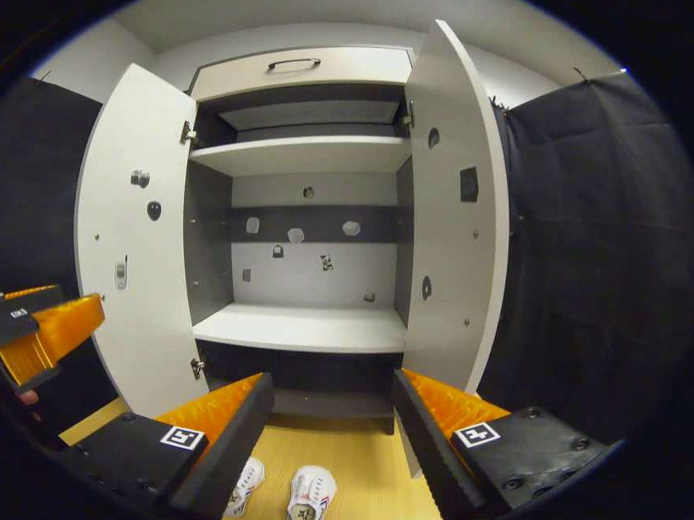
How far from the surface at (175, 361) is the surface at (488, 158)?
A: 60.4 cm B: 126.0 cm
A
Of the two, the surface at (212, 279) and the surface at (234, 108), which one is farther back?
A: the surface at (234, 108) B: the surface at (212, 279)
B
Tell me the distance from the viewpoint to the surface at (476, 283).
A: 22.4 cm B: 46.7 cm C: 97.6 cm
A
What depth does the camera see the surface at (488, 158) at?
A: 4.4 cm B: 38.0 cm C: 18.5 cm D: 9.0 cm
C
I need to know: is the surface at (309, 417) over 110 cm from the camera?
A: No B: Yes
A
